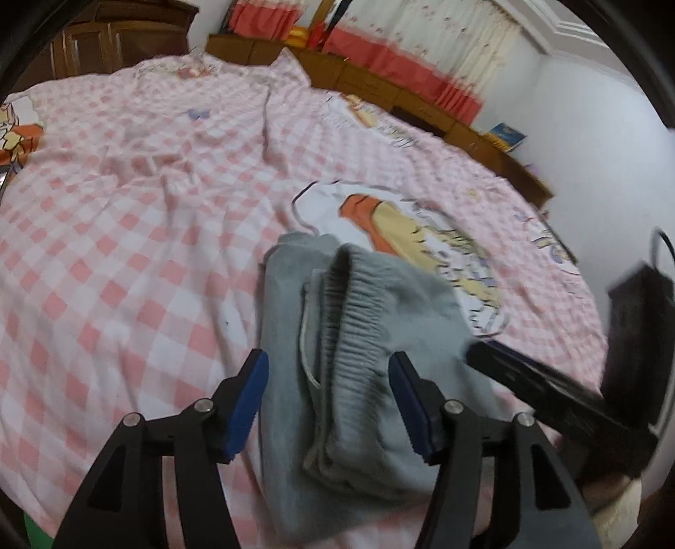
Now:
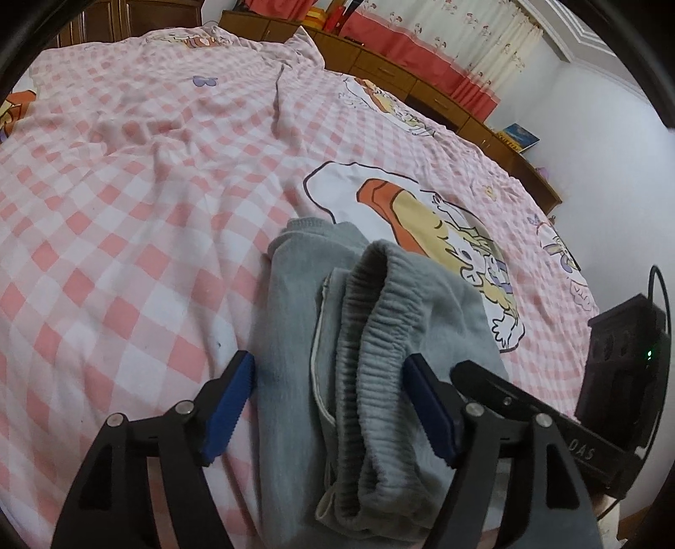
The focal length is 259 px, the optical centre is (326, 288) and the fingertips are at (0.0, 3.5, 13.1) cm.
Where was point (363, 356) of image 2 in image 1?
[342, 335]
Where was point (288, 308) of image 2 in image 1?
[280, 300]
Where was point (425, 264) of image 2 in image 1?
[388, 260]
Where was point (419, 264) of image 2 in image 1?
[381, 260]
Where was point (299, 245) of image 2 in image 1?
[286, 252]
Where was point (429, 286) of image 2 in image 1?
[392, 277]
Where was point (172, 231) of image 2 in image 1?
[186, 248]
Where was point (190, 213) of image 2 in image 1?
[199, 234]
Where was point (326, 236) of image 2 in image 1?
[307, 245]
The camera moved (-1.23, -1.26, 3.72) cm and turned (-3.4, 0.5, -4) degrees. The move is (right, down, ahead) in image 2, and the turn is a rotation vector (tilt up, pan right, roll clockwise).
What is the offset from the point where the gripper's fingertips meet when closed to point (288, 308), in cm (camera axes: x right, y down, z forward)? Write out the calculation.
Match in image 1: (280, 300)
Lens distortion: small
Without the rotation = (280, 300) rotated by (3.4, -0.5, 4) degrees = (278, 281)
Disparity in y = 281 - 308 = -27 px
Pixels from centre = 281 - 288 = -7 px
Depth = (focal length * move down - pixels from centre * move ahead) / disparity = (259 * (-1.26) - (-7) * 3.72) / (-27) = (-326.34 - (-26.04)) / (-27) = -300.3 / (-27) = 11.1 cm
Right of the camera = (x - centre x) * depth / focal length = (288 - 326) * 11.1 / 259 = -1.6 cm
Down from the camera = (y - centre y) * depth / focal length = (308 - 288) * 11.1 / 259 = 0.9 cm
Offset = (right, down, depth) - fingertips = (-1.6, 0.9, 11.1) - (0.0, 3.5, 13.1) = (-1.6, -2.6, -2.0) cm
Between the fingers? no
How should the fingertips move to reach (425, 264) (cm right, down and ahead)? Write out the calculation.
Match in image 1: (388, 260)
Lens distortion: too large to triangulate
Depth by eye ≈ 12.3 cm
Right of the camera ≈ 5.0 cm
Down from the camera ≈ -1.2 cm
Offset = (right, down, depth) - fingertips = (5.0, -1.2, 12.3) - (0.0, 3.5, 13.1) = (5.0, -4.7, -0.8) cm
Between the fingers? no
